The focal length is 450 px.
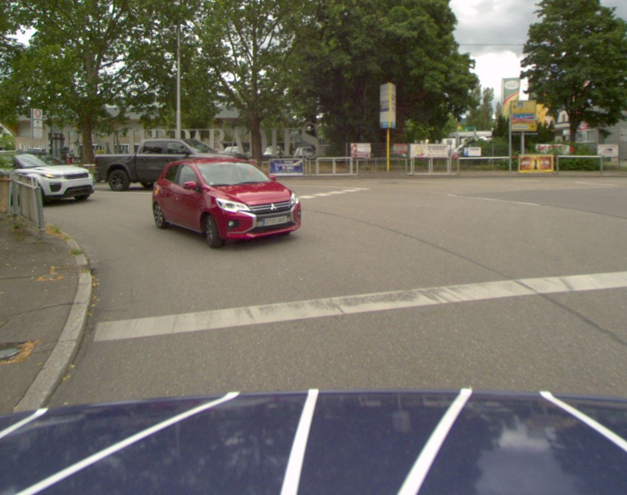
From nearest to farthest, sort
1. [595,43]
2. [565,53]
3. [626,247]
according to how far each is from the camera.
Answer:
[626,247] → [595,43] → [565,53]

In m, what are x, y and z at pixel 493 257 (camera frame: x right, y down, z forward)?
(2.68, 0.11, 6.89)

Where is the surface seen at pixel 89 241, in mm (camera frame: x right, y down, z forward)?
(-4552, -168, 9305)

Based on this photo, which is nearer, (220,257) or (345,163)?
(220,257)

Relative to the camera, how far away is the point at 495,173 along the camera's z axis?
2493cm

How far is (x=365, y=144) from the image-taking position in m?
27.8

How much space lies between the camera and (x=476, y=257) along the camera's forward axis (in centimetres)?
694

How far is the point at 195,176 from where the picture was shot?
8133 mm

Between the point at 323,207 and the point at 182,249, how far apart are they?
16.0 ft

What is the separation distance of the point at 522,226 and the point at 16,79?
29.3 meters

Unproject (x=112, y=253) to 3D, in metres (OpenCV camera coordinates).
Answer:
(-3.62, 0.06, 8.30)

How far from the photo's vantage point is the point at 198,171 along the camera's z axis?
834 centimetres

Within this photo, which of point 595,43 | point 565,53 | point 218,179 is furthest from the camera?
point 565,53

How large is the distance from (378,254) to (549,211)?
20.4ft

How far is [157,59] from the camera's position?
96.7ft

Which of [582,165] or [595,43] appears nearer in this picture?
[595,43]

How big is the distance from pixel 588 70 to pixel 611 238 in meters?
21.2

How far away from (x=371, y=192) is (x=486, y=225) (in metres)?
6.72

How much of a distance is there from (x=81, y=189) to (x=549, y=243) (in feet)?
40.9

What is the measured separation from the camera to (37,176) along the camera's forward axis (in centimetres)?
1285

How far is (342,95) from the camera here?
2643 cm

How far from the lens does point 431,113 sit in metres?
26.9

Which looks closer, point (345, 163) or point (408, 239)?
point (408, 239)
